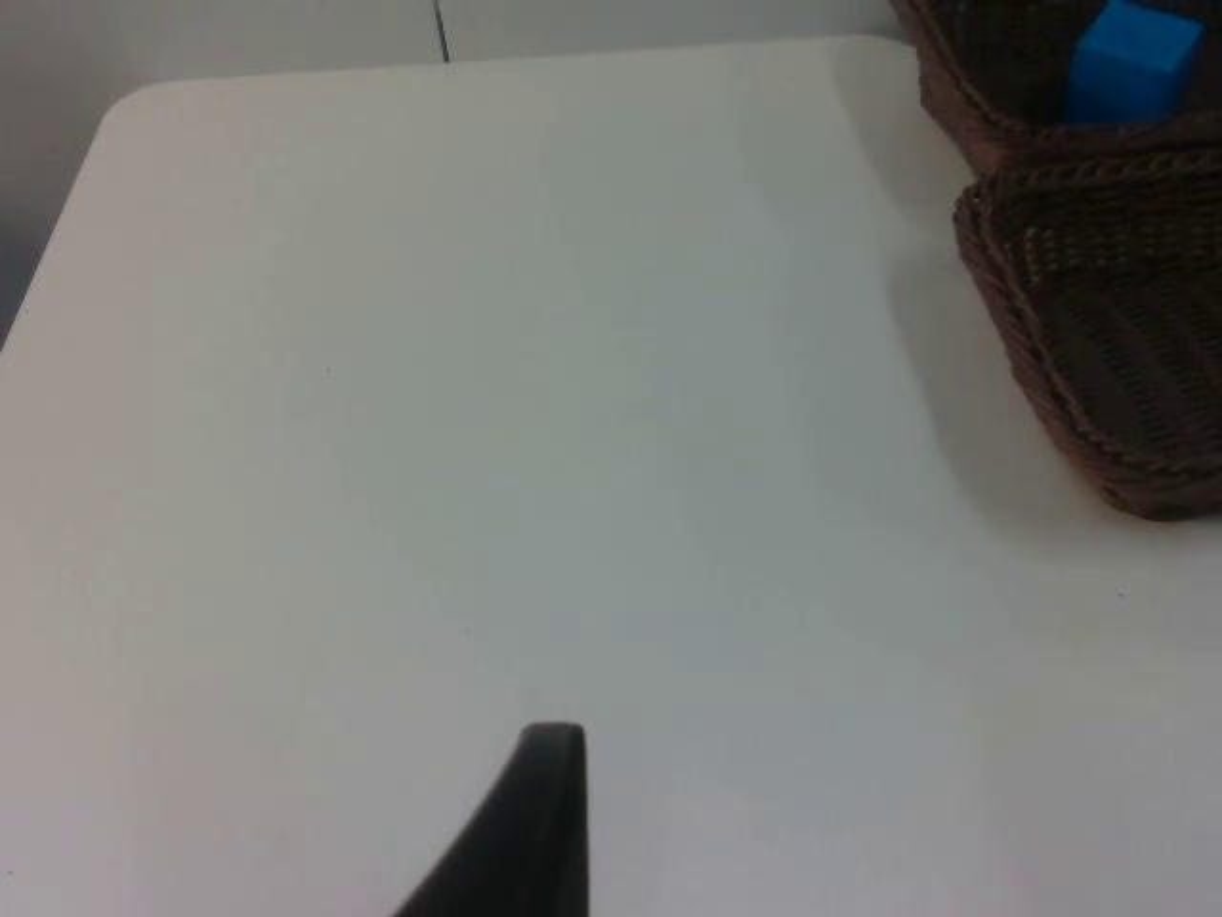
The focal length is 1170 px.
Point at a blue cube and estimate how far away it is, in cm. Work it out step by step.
Location: (1138, 56)
Endpoints: (1073, 54), (1182, 87)
Span in the image = √((1182 − 1073)² + (87 − 54)²) = 114 px
Physical span ≈ 5.6 cm
Distance = focal length × physical span ÷ span in the image = 1170 × 5.6 ÷ 114 = 57.5 cm
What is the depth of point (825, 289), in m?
0.596
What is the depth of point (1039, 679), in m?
0.446
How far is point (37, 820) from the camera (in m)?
0.429
